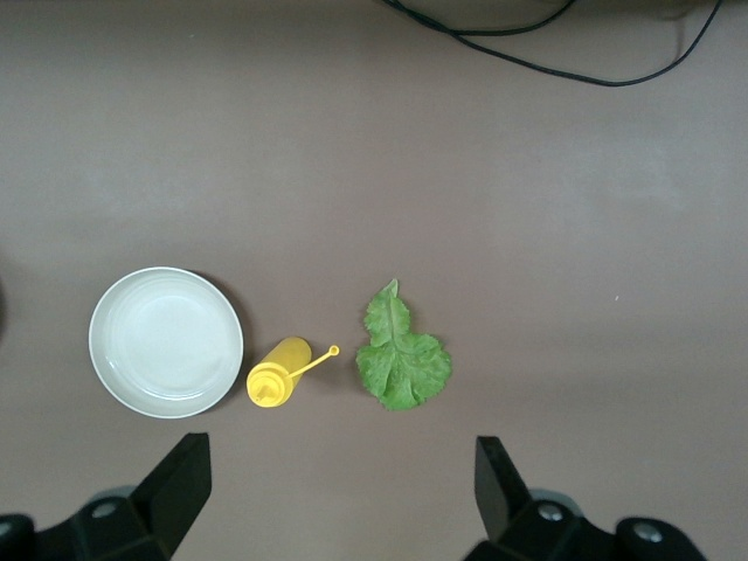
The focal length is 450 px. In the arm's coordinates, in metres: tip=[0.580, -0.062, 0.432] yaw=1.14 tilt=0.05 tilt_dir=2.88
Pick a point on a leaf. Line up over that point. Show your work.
Leaf: at (403, 365)
Spot straight below the gripper: (368, 307)
Gap right in the image ≈ 0.046 m
Gap up in the image ≈ -0.076 m
Image right, in the arm's axes = (cos(yaw), sin(yaw)) = (cos(1.14), sin(1.14)) = (0.418, 0.909)
Image up, in the arm's axes = (-sin(yaw), cos(yaw)) = (-0.909, 0.418)
Move = gap right * image right + gap up * image up = 0.046 * (0.418, 0.909) + (-0.076) * (-0.909, 0.418) = (0.088, 0.010) m
New position = tip + move = (0.580, -0.062) + (0.088, 0.010) = (0.668, -0.052) m
Distance to move = sqrt(0.088^2 + 0.010^2) = 0.089 m
Lined up before the move (within 0.02 m)? 0.089 >= 0.02, so no
